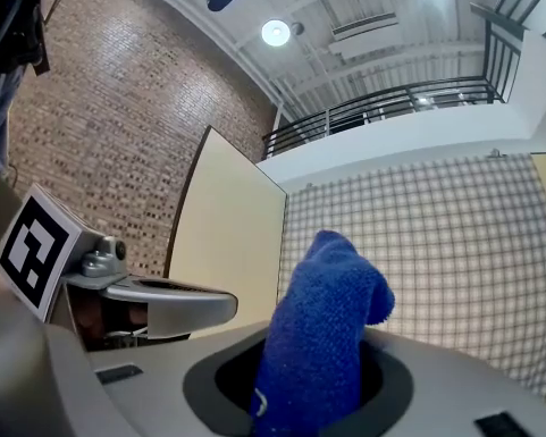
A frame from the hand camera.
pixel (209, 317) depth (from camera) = 0.114 m
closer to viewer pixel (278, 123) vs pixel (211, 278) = Pixel (211, 278)
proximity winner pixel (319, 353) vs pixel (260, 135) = Pixel (319, 353)
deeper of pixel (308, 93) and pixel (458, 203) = Pixel (308, 93)
